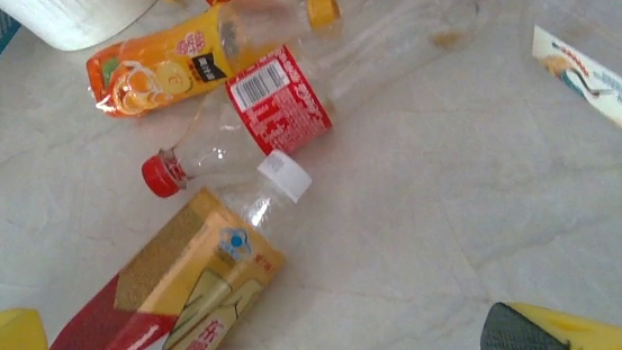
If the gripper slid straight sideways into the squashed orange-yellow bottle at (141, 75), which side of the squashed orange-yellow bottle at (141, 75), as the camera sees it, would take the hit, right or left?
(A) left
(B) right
B
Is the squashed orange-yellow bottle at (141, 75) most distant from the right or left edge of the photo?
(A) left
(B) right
B
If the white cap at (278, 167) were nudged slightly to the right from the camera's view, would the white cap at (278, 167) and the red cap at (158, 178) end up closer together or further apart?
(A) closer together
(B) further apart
B
